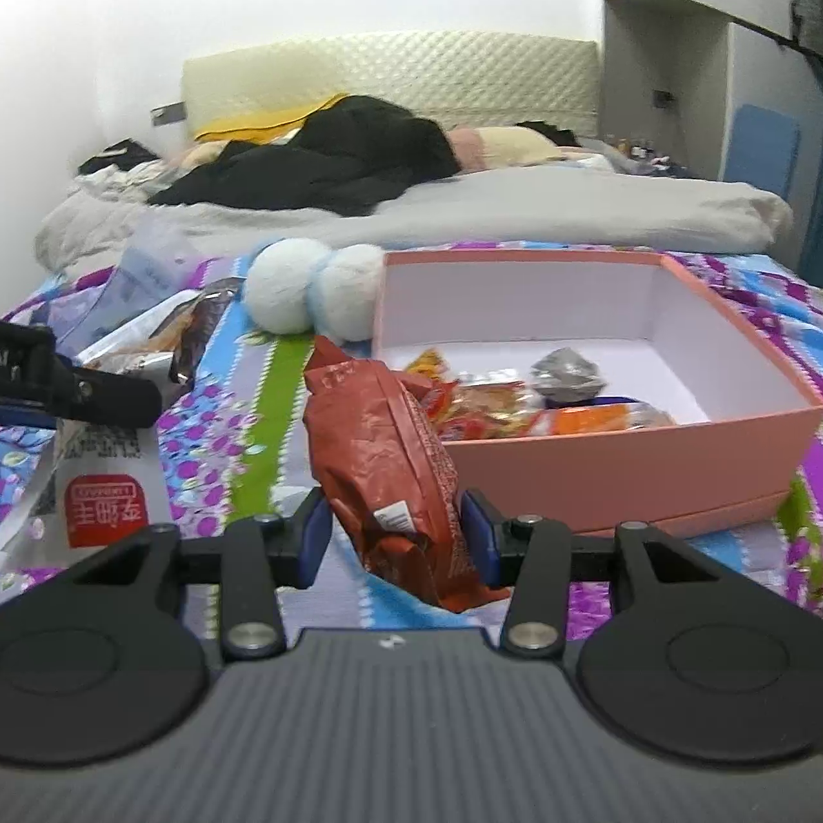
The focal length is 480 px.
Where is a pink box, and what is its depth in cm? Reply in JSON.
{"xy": [667, 344], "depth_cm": 50.3}
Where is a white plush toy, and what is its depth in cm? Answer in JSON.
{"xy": [302, 286], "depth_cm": 55.8}
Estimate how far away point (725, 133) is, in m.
1.42
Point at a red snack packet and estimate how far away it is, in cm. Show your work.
Position in the image: (387, 478)
Endpoints: (337, 517), (448, 456)
Size in pixels = sqrt((448 - 337)^2 + (517 - 456)^2) = 127 px
Actual size: about 3.6 cm
Distance = focal length * actual size / size in pixels = 480 * 3.6 / 127 = 13.6 cm
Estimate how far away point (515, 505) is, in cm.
27.7
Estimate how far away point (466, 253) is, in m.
0.50
